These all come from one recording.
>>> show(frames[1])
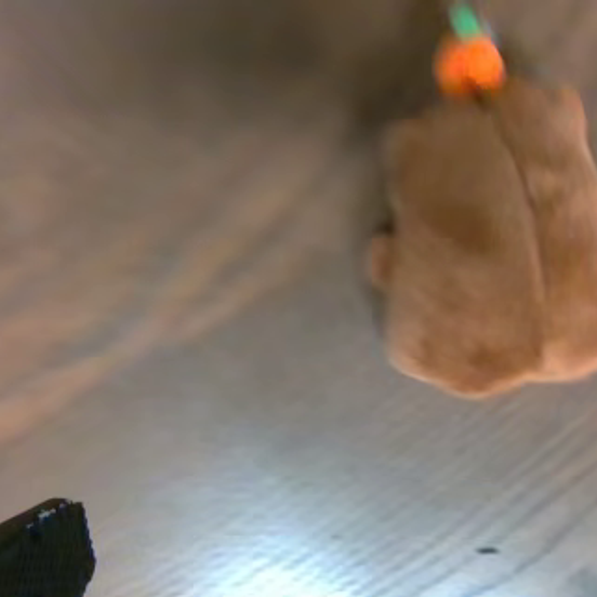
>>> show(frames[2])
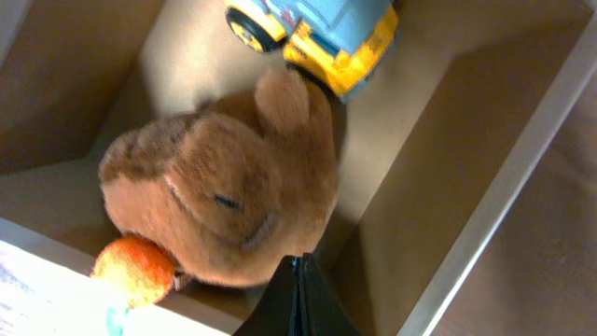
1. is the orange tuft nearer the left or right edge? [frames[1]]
right
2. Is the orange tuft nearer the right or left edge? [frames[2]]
left
